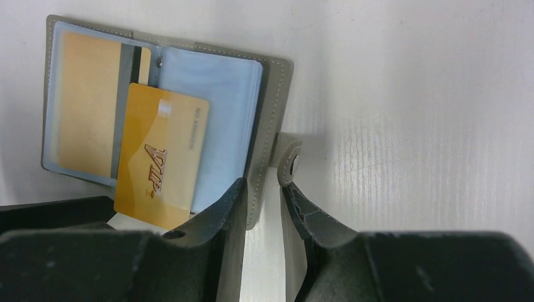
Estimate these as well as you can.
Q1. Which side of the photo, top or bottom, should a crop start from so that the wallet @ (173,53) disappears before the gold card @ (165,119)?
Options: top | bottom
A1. top

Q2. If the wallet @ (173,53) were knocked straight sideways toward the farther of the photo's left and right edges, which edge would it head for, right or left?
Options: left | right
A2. right

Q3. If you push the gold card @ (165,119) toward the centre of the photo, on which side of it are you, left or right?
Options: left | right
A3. left

